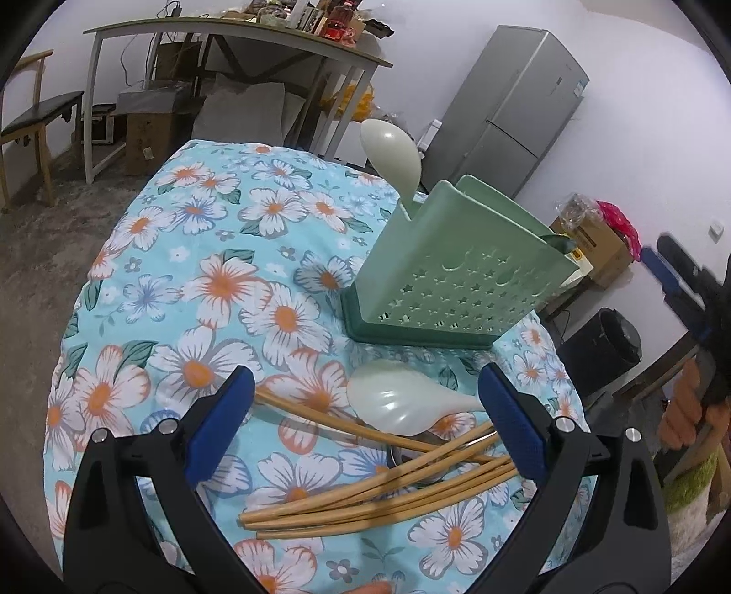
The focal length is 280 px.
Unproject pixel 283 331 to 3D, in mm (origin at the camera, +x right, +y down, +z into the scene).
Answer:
(-54, 26, 176)

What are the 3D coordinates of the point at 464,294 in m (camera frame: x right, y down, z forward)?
(0.075, 0.003, 0.210)

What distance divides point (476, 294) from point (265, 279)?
0.539ft

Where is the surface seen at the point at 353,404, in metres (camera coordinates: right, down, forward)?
(-0.009, 0.075, 0.176)

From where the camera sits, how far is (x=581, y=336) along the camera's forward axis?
111.4 centimetres

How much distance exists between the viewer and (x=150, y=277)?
0.542 ft

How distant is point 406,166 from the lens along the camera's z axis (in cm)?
16.9

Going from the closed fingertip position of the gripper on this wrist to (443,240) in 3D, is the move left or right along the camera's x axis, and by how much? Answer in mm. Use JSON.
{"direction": "right", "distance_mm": 46}

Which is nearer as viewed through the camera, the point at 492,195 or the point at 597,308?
the point at 492,195

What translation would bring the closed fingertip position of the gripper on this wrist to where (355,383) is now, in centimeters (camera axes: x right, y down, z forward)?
(-0.8, 2.9, 5.8)

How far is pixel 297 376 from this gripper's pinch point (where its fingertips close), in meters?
0.056

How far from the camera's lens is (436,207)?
15.1 centimetres

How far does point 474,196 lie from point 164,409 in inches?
10.51

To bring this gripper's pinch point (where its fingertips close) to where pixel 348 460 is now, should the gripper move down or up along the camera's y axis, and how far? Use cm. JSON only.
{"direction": "down", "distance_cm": 6.9}

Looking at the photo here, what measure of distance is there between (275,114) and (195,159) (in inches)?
45.46

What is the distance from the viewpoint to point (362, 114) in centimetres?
159.5

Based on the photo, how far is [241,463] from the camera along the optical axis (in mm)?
121

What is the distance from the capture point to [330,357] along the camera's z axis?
190mm

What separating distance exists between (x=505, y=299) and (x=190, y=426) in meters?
0.241

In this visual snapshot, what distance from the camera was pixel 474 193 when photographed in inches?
8.47

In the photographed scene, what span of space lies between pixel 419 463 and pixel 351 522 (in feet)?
0.189

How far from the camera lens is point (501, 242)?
171mm

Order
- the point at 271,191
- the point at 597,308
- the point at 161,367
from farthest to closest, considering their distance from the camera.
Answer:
the point at 597,308 > the point at 271,191 > the point at 161,367

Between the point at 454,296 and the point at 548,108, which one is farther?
the point at 548,108

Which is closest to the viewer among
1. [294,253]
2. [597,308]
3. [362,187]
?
[294,253]

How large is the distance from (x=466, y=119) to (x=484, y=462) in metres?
2.118

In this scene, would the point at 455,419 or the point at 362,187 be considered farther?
the point at 362,187
